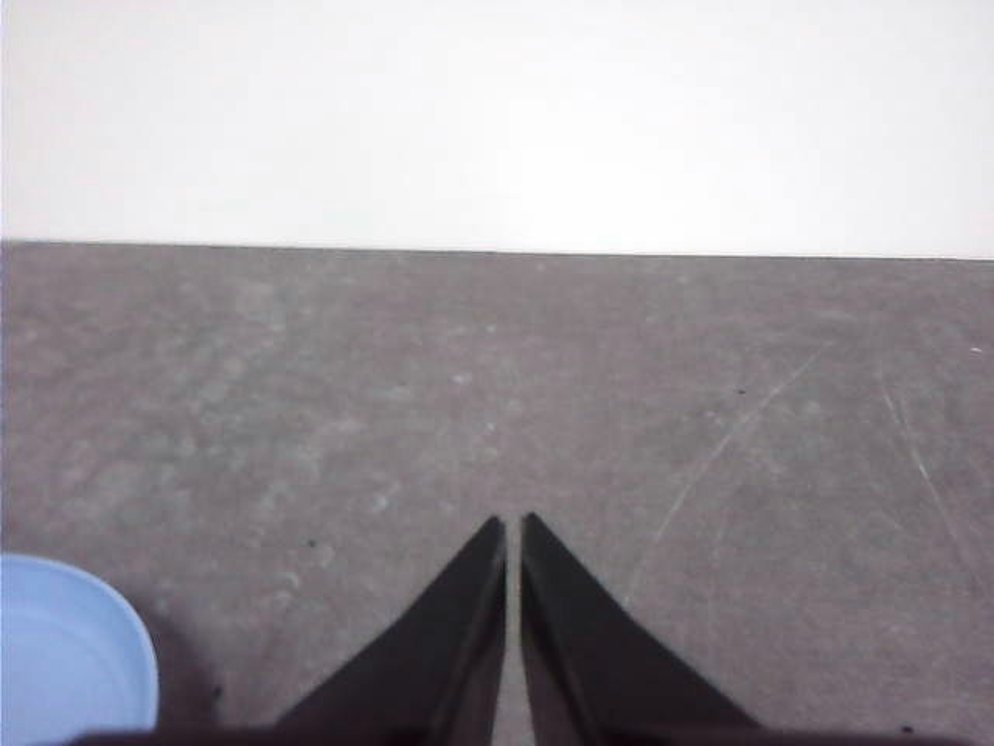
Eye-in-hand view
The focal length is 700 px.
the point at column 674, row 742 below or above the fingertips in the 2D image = Below.
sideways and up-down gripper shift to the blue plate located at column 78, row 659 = 16.1 cm to the left, then 12.3 cm down.
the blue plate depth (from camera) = 26.1 cm.
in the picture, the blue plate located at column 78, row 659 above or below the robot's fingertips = Below.
